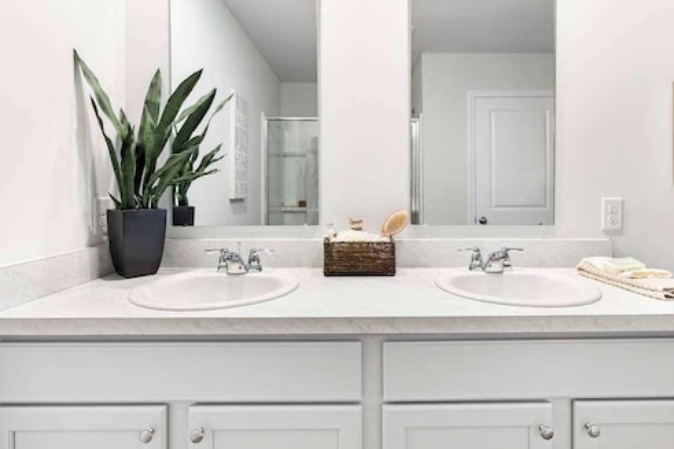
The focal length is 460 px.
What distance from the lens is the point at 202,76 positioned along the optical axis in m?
1.72

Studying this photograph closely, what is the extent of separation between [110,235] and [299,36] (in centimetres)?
94

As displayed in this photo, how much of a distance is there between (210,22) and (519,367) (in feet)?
5.12

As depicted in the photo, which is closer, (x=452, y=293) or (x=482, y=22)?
(x=452, y=293)

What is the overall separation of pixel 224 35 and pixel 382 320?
1.27 metres

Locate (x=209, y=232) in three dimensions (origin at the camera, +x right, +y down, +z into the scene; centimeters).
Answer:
(-47, 3, 174)

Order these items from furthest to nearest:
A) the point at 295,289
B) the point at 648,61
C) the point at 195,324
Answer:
the point at 648,61, the point at 295,289, the point at 195,324

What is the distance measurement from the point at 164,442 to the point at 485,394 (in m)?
0.75

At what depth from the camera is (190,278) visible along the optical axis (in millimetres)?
1530

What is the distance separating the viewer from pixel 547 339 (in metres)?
1.07

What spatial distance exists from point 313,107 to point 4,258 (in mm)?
1021

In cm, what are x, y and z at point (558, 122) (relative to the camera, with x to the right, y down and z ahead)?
(82, -38, 165)

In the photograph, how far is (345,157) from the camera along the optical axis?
169cm

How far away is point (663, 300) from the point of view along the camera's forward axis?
1.14 metres

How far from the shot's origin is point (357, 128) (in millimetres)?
1685

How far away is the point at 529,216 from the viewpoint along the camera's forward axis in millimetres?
1673

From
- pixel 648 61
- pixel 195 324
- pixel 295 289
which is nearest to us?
pixel 195 324

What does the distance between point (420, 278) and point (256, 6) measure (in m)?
1.15

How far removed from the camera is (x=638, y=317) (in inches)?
40.5

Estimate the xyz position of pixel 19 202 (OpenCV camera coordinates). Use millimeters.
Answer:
(-800, -57, 1221)

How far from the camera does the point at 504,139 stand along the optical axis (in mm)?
1656

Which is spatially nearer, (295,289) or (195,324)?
(195,324)

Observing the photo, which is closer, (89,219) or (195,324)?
(195,324)
